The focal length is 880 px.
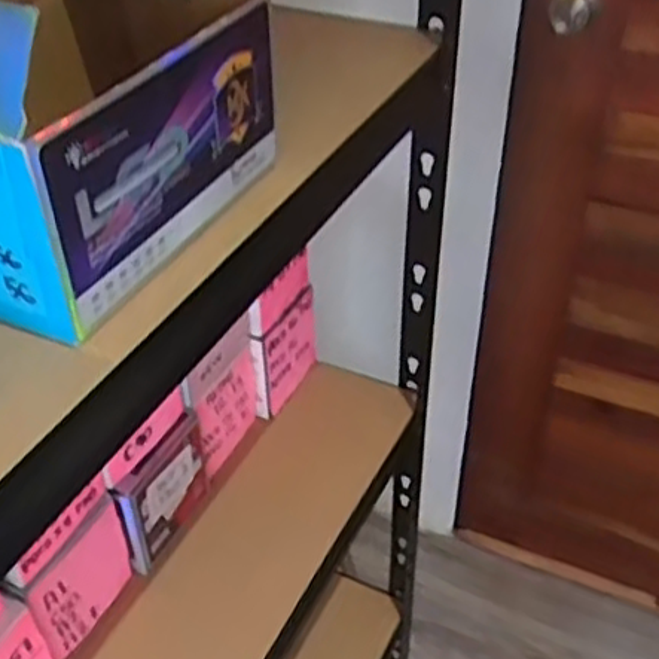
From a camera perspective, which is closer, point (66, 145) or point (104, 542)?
point (66, 145)

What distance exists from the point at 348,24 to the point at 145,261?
0.312 m

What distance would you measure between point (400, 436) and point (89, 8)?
531mm

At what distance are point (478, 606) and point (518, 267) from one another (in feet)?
2.299

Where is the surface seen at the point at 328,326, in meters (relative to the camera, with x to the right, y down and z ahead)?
(-0.003, -0.004, 1.346)

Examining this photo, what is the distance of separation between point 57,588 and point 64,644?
0.055m

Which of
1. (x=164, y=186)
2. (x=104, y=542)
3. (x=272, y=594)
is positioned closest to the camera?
(x=164, y=186)

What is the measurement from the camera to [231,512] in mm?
804

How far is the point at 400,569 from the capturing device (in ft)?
3.386

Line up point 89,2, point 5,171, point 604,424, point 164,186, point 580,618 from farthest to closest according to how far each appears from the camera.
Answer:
point 580,618 → point 604,424 → point 89,2 → point 164,186 → point 5,171

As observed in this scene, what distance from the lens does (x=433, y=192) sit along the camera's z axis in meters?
0.681

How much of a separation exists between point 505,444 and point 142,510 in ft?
3.177

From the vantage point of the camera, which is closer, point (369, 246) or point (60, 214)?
point (60, 214)

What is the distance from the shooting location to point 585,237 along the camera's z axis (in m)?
1.224

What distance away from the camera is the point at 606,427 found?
1.422 m

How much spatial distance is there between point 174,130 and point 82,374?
0.113 metres

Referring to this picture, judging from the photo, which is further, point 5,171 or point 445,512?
point 445,512

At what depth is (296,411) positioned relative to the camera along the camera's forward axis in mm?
839

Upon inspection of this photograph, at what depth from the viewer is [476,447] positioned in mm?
1542

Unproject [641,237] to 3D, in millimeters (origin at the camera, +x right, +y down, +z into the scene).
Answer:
(422, -124, 1200)

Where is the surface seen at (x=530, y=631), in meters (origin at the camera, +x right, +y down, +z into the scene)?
(0.363, 0.547, 1.587)

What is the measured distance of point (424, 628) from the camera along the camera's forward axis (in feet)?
5.169

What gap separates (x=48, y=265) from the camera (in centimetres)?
33.6
